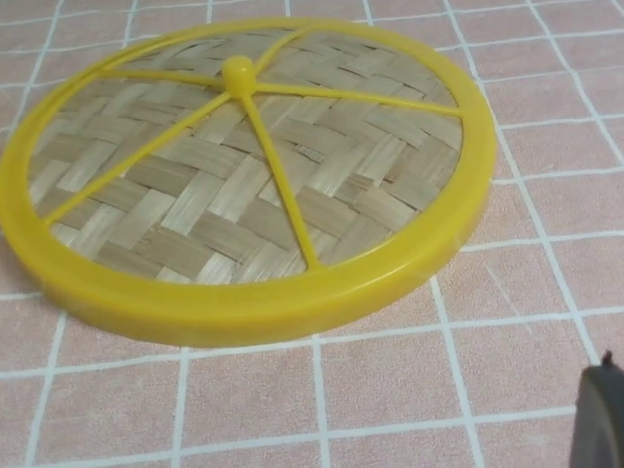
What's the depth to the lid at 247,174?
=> Somewhere near 0.305 m.
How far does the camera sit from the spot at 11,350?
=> 0.286 m, roughly.
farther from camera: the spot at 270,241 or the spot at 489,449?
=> the spot at 270,241
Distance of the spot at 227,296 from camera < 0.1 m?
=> no
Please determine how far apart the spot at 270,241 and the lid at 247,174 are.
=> Estimated: 0.035 m.
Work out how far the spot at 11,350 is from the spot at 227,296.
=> About 0.086 m apart.
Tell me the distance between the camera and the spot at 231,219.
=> Maybe 0.293 m.
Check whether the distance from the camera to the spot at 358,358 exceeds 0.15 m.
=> yes
